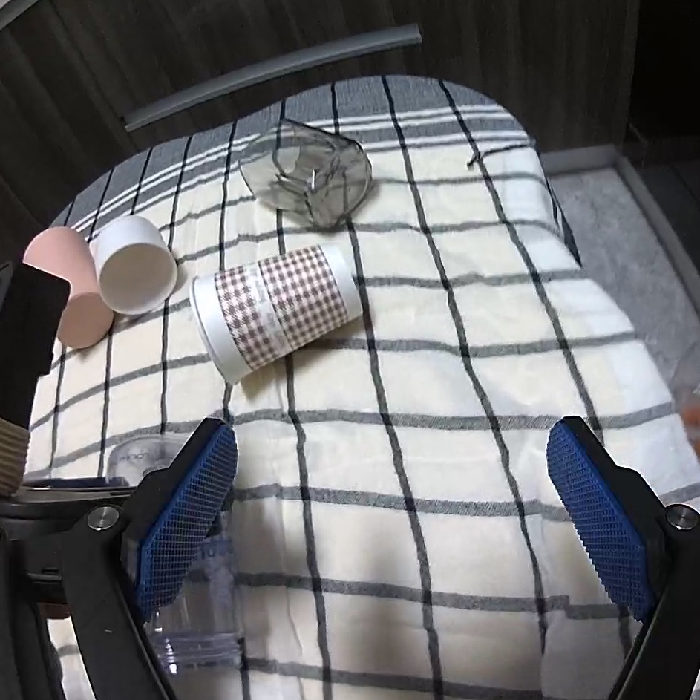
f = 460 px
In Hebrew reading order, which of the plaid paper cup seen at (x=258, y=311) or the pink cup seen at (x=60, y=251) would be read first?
the plaid paper cup
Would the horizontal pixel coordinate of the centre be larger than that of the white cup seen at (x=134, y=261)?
yes
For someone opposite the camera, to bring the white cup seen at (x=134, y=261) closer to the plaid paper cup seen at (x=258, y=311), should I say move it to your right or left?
left
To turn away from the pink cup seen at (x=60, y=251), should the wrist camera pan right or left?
right
